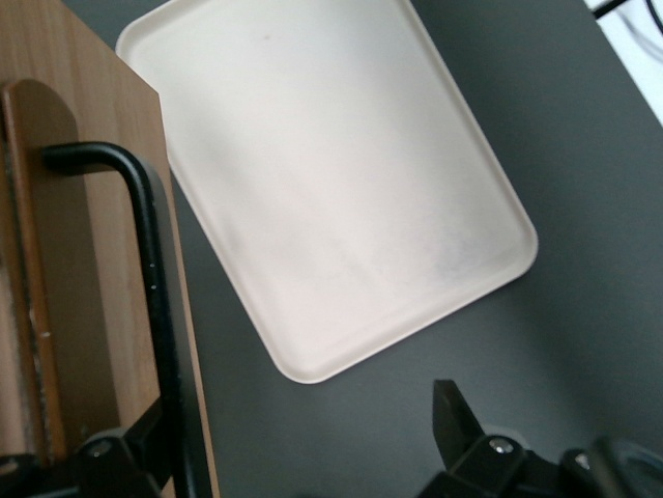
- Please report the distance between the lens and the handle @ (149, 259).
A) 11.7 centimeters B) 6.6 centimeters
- A
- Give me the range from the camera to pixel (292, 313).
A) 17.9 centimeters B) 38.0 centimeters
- B
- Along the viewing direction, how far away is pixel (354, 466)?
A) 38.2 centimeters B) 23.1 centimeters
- A
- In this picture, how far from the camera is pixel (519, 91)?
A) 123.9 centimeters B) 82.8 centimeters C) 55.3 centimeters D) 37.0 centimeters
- D
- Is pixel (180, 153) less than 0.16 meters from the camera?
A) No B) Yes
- A
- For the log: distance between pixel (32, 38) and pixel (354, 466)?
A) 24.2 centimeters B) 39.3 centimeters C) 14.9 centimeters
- B
